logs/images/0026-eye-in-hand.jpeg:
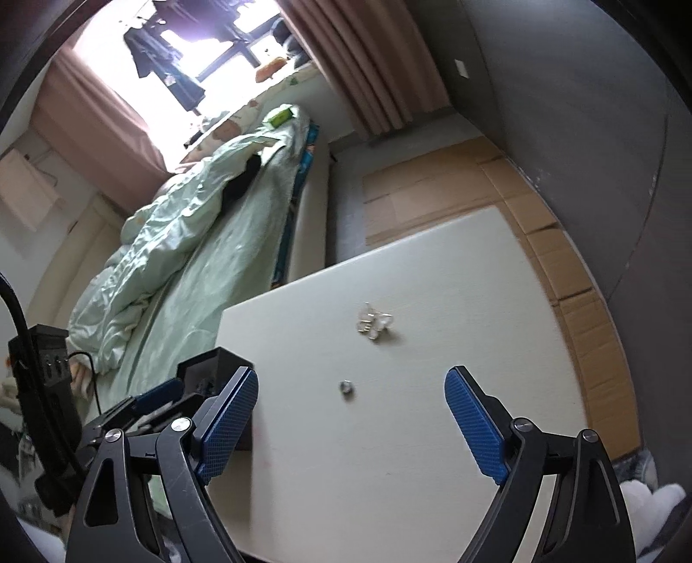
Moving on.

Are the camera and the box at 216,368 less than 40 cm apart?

yes

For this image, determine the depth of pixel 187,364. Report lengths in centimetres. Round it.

31

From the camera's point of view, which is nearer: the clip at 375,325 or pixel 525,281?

pixel 525,281

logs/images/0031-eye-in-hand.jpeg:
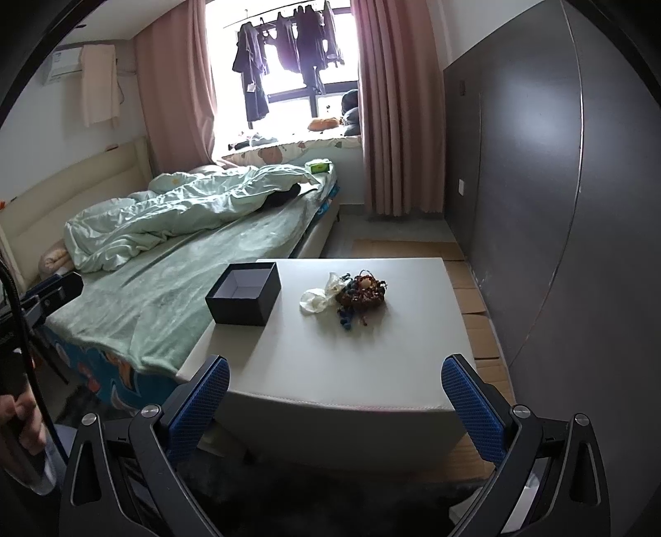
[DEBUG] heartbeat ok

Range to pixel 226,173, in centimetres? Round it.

131

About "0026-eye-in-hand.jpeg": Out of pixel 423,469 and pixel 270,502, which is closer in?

pixel 423,469

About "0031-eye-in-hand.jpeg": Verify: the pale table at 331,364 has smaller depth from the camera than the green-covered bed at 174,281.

yes

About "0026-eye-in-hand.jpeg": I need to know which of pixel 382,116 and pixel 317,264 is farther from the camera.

pixel 382,116

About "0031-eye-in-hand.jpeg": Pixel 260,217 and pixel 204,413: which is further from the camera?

pixel 260,217

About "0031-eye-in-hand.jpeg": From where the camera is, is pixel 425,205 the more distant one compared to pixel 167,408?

yes

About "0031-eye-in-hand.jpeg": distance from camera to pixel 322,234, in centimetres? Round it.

130

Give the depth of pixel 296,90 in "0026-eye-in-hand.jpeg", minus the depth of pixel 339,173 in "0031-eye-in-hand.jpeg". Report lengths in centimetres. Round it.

-62

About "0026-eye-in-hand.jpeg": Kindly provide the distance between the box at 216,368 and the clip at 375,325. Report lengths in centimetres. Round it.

18

